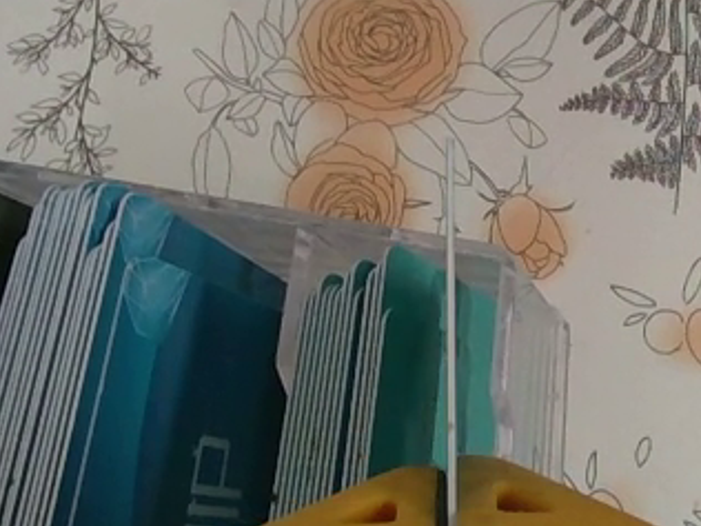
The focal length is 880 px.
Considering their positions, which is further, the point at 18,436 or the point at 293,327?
the point at 293,327

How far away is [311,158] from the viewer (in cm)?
19.5

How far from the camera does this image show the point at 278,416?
14.4 centimetres

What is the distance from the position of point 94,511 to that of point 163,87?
0.368ft

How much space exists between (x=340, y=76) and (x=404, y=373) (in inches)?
3.64

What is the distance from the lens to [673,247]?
0.612ft

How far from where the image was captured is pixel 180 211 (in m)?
0.134

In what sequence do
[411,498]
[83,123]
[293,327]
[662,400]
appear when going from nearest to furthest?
[411,498] < [293,327] < [662,400] < [83,123]

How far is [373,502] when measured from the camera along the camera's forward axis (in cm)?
8.4

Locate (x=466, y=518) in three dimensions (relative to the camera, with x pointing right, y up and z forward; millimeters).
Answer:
(10, -23, 79)

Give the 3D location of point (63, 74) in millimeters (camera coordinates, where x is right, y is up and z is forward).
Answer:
(-65, 43, 202)

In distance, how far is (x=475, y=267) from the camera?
140 mm

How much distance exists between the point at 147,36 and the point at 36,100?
1.13 inches

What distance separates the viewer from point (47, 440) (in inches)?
4.41

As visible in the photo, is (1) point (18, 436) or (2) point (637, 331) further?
(2) point (637, 331)

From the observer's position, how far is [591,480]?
174mm
